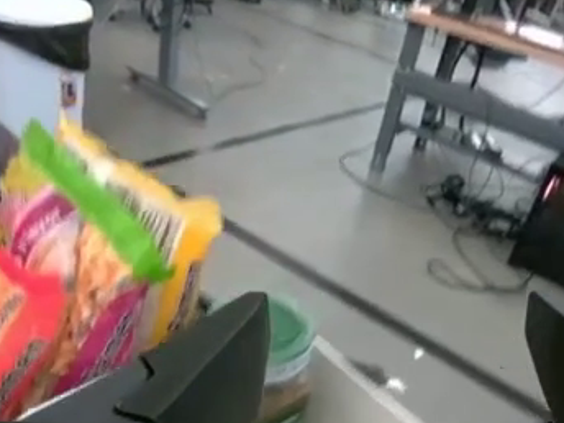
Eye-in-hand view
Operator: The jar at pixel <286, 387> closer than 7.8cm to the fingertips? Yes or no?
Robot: No.
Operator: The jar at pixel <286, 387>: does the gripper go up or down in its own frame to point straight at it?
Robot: Down.
